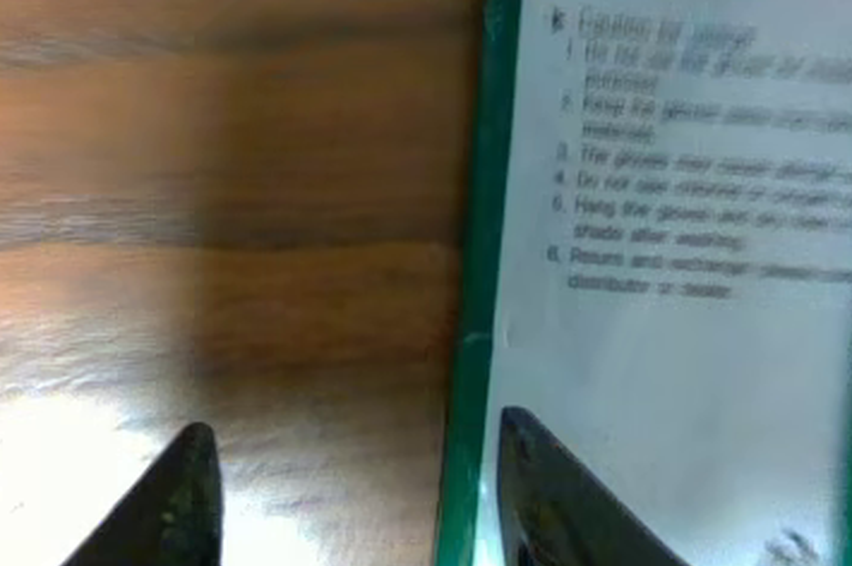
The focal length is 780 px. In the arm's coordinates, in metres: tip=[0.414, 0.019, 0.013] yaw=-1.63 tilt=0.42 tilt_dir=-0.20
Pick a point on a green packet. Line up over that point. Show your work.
Green packet: pixel (783, 444)
Spot straight below the gripper: (330, 433)
Gap right in the picture ≈ 0.062 m
Gap up in the picture ≈ 0.002 m
Picture right, in the arm's axes = (cos(yaw), sin(yaw)) = (cos(-1.63), sin(-1.63)) = (-0.059, -0.998)
Picture up, in the arm's axes = (-sin(yaw), cos(yaw)) = (0.998, -0.059)
Move = gap right × picture right + gap up × picture up = 0.062 × (-0.059, -0.998) + 0.002 × (0.998, -0.059) = (-0.002, -0.062) m
Target = tip + move = (0.414, 0.019) + (-0.002, -0.062) = (0.412, -0.043) m
Length of the move = √((-0.002)² + (-0.062)²) = 0.062 m
Already lined up (within 0.02 m)? 0.062 ≥ 0.02, so no
